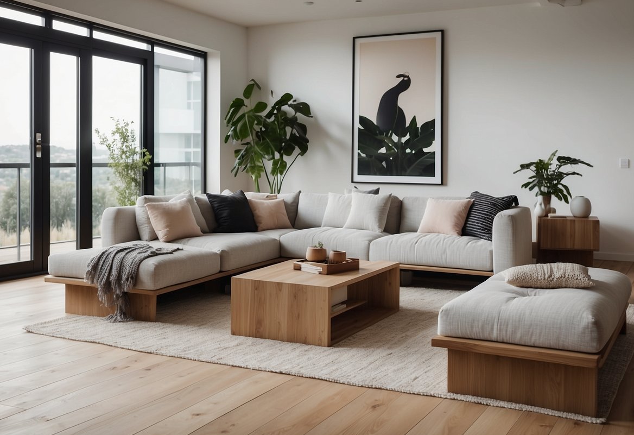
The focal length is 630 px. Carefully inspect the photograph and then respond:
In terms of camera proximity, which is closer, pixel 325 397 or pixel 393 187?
pixel 325 397

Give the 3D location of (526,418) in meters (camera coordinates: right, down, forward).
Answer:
(0.82, 0.78, 2.44)

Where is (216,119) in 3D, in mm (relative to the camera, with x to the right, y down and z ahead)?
(-1274, -1244, 7927)

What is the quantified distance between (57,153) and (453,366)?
4.66 meters

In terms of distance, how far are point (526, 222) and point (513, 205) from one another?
53cm

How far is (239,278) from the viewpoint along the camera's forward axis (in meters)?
3.67

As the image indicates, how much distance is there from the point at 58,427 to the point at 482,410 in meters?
1.65

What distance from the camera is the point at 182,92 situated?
7631mm

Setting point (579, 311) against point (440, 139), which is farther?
point (440, 139)

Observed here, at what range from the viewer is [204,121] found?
8006 mm

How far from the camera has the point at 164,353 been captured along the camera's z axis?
3.33 m

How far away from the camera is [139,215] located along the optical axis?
4969 millimetres

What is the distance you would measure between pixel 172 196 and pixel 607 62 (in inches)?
182

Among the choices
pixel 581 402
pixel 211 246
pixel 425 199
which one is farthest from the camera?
pixel 425 199

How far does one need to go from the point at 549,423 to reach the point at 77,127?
5266 millimetres

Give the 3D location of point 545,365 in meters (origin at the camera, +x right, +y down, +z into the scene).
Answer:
(0.92, 0.60, 2.51)

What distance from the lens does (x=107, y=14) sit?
20.2 feet

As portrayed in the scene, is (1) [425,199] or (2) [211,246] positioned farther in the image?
(1) [425,199]

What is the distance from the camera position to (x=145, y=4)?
6.63m

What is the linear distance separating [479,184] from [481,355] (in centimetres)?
474

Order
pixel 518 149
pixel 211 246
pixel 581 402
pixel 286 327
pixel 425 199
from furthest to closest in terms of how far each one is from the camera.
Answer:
1. pixel 518 149
2. pixel 425 199
3. pixel 211 246
4. pixel 286 327
5. pixel 581 402

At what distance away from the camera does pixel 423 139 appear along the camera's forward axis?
7.32m

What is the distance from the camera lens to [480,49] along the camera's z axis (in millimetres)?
7025
